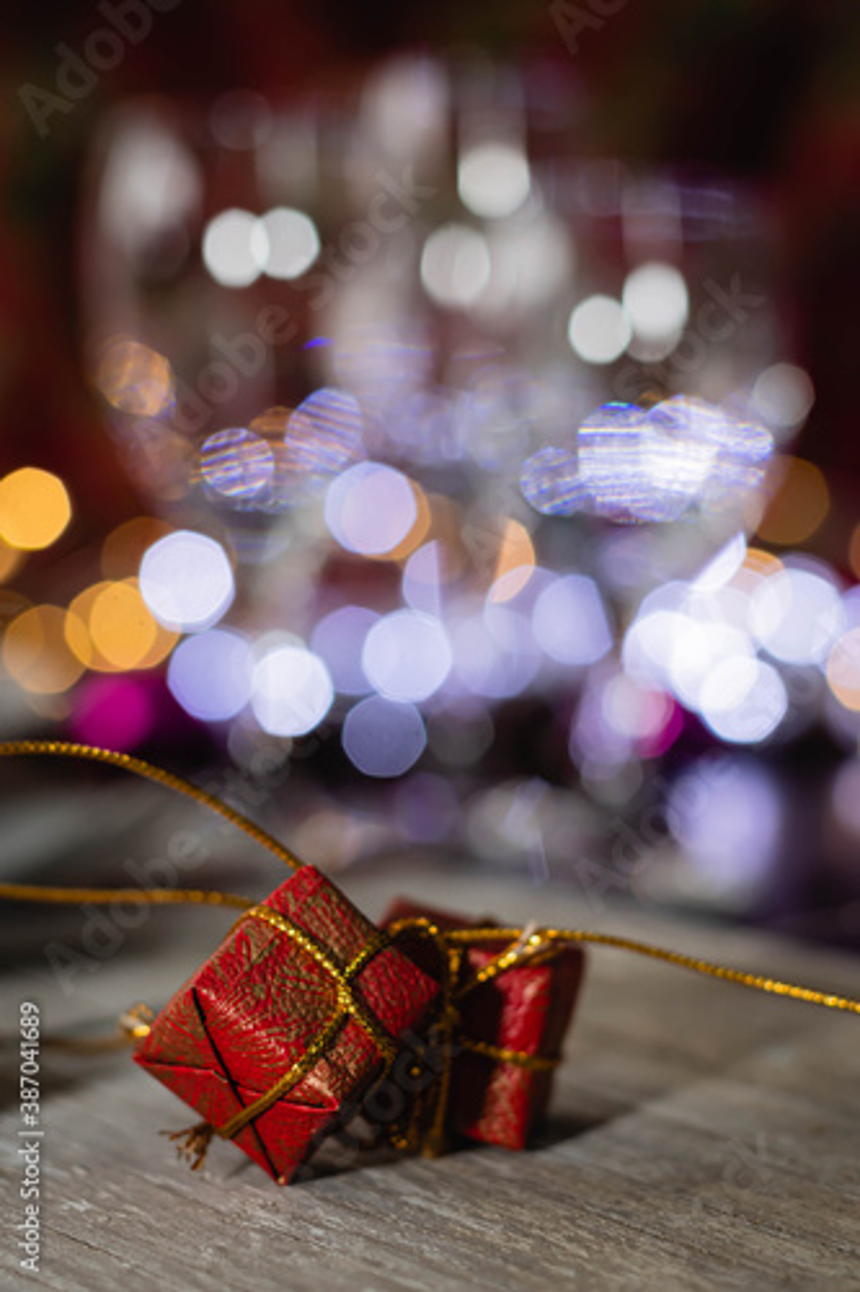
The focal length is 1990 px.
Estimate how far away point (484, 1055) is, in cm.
20.5
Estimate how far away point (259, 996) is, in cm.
19.5
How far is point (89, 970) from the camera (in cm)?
25.2
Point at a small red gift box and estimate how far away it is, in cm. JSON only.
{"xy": [287, 1021], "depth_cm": 19.4}
